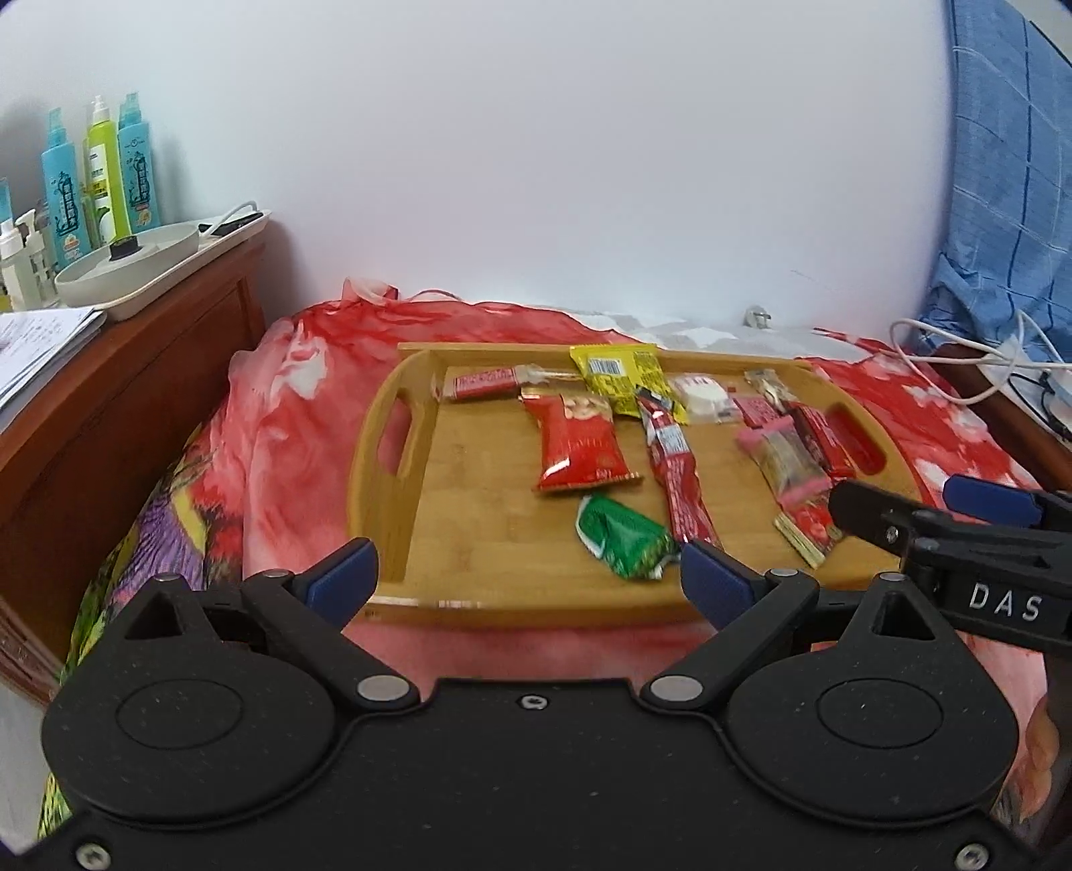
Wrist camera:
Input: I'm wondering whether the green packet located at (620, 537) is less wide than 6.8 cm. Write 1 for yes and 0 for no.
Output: 1
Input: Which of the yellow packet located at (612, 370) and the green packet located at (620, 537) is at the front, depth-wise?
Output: It's the green packet.
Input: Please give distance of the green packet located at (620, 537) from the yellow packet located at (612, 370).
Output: I'd say 17.1 cm.
